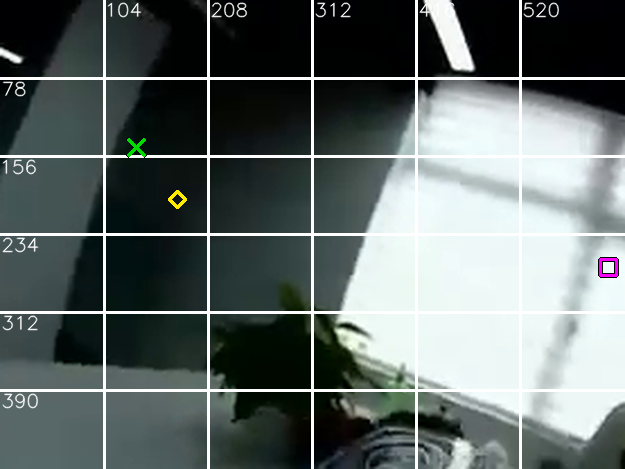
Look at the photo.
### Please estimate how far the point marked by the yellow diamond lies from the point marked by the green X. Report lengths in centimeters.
65

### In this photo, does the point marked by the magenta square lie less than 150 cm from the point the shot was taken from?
No

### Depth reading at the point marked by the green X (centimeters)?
344

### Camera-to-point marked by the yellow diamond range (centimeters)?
319

